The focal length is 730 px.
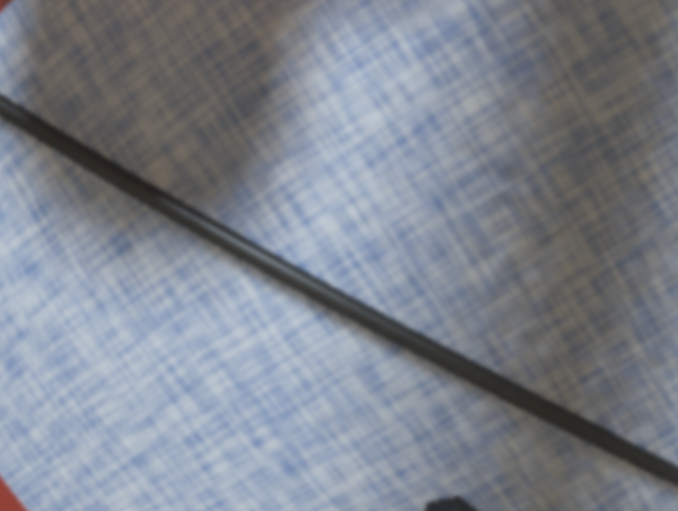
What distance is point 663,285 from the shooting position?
0.565ft

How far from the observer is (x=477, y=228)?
0.176m

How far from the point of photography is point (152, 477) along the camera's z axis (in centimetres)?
20.9

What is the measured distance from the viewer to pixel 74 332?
201 millimetres

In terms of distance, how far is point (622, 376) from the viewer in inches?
7.09
